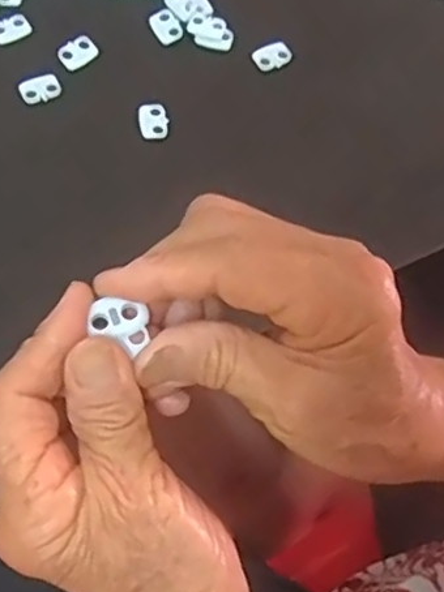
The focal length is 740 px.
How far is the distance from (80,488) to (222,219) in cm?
9.6

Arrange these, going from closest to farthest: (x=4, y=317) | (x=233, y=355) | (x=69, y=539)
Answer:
1. (x=69, y=539)
2. (x=233, y=355)
3. (x=4, y=317)

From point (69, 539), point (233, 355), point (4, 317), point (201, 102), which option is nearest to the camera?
point (69, 539)

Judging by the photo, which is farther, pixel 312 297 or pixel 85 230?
pixel 85 230

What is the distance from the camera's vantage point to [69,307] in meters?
0.238

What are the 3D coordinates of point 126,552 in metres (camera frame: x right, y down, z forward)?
(-0.029, 0.077, 0.217)

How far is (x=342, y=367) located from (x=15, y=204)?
0.595 feet

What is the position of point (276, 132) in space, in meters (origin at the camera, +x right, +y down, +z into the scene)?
(0.026, -0.079, 0.366)

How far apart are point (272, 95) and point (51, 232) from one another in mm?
130

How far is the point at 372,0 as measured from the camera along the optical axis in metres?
0.401

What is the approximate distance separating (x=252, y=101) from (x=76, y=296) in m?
0.172

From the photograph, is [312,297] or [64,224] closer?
[312,297]

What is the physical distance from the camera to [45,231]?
1.088 feet

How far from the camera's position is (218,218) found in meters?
0.245

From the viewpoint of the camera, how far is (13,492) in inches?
8.35

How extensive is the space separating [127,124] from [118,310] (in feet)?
0.453

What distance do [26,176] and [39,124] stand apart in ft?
0.092

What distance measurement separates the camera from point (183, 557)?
0.222m

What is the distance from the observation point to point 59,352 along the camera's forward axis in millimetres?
230

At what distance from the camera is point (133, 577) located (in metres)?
0.217

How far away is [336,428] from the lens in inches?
9.21

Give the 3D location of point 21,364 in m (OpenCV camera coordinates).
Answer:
(-0.062, 0.021, 0.225)
